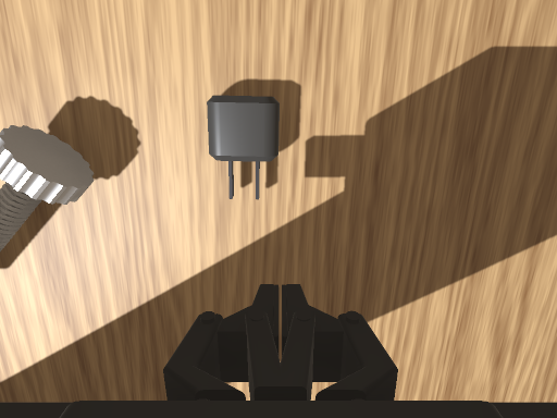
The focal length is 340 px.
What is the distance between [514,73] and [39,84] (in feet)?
0.723

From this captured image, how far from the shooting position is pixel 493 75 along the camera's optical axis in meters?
0.157

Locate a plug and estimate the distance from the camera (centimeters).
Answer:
[243, 132], 14.7 centimeters

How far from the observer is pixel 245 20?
14.9 centimetres

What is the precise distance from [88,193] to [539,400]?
0.297 meters

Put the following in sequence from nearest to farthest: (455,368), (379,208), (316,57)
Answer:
(316,57) < (379,208) < (455,368)

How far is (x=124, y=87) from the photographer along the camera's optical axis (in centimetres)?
15.8

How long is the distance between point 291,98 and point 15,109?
5.16 inches

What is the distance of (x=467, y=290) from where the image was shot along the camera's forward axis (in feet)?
0.627

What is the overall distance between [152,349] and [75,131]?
0.428 ft

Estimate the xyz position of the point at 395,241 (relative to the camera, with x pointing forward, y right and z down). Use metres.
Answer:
(0.182, 0.063, 0.017)

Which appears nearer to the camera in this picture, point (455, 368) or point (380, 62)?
point (380, 62)

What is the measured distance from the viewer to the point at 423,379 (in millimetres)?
210

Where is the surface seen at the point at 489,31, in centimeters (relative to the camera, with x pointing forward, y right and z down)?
(15.1, 9.4, -7.9)

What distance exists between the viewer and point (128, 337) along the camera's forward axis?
20.0 cm

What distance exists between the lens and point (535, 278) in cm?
18.9

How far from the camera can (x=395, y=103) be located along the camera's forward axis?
0.160m
